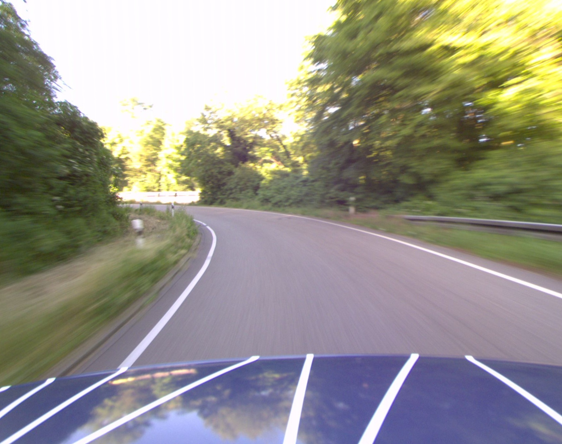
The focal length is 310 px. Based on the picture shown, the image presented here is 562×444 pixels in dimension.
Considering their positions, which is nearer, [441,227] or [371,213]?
[441,227]

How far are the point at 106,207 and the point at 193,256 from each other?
9.94 metres

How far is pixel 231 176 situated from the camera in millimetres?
36122

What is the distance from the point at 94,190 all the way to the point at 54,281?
25.3 feet

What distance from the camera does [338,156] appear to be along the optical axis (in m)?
17.6

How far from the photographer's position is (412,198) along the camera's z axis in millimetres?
12909

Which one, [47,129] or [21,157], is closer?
[21,157]

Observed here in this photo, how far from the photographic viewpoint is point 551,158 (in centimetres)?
763

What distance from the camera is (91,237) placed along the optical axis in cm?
1223

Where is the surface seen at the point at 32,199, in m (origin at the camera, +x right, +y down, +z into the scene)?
(-8.11, -0.80, 11.15)

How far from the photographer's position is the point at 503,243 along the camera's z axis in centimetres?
614

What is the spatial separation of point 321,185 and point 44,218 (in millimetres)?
15325

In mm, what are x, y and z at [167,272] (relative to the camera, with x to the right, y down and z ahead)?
(-2425, 1085, 7232)

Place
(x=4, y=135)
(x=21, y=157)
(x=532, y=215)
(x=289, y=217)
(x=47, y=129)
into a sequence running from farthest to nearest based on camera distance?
(x=289, y=217), (x=47, y=129), (x=21, y=157), (x=4, y=135), (x=532, y=215)

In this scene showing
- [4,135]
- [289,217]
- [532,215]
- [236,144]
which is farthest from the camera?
[236,144]

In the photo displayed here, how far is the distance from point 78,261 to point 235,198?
962 inches

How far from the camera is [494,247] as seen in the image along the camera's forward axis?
20.1ft

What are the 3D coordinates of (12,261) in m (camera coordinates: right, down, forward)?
(-5.88, 0.84, 7.62)

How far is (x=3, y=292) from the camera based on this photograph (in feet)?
23.4

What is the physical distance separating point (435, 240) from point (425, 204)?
3739 millimetres

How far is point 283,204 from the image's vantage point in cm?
2303

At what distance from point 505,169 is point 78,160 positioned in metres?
16.0

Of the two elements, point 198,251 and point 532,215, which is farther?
point 198,251
